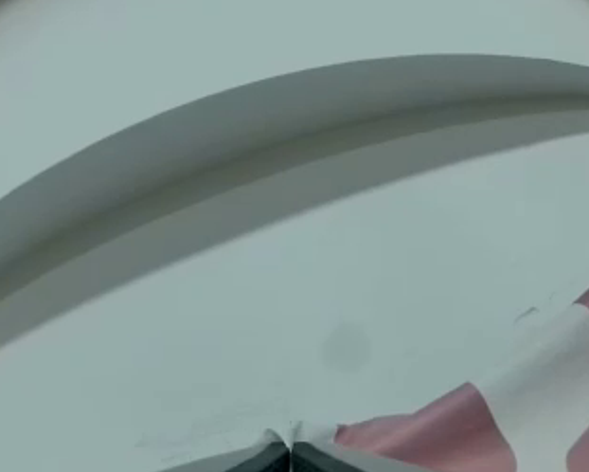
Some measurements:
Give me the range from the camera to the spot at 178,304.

The camera is 423 millimetres from the spot at 178,304.

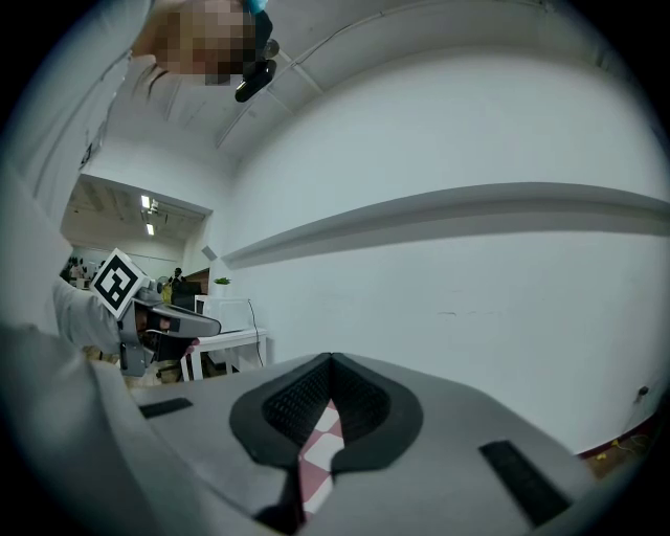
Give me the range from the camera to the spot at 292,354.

The camera is 1074 millimetres from the spot at 292,354.

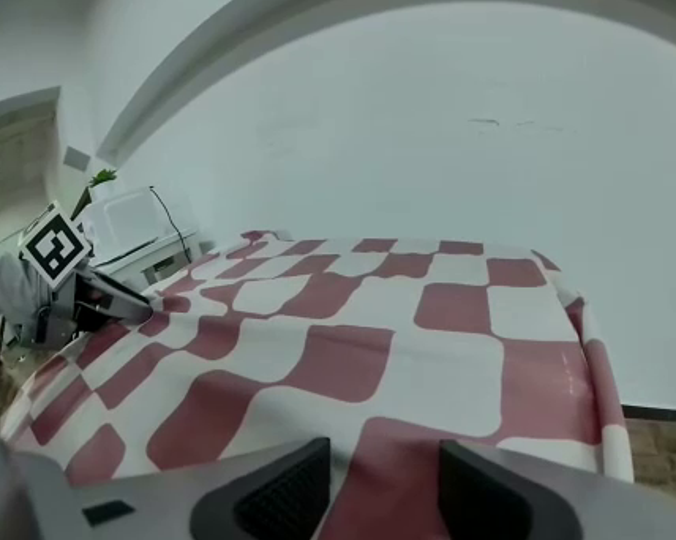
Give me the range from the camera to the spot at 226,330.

The camera is 196 millimetres from the spot at 226,330.

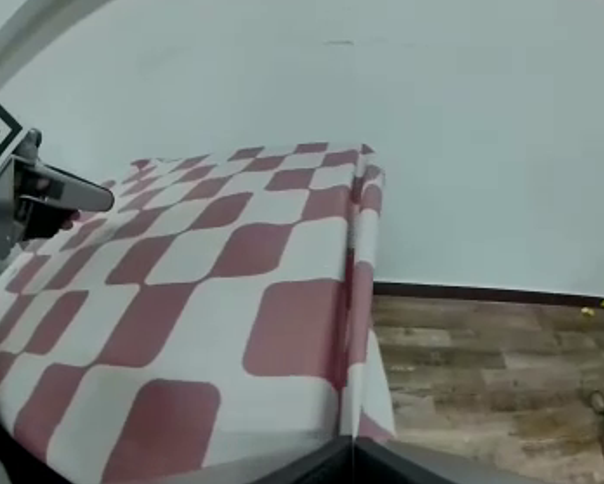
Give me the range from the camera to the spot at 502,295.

The camera is 985 millimetres from the spot at 502,295.

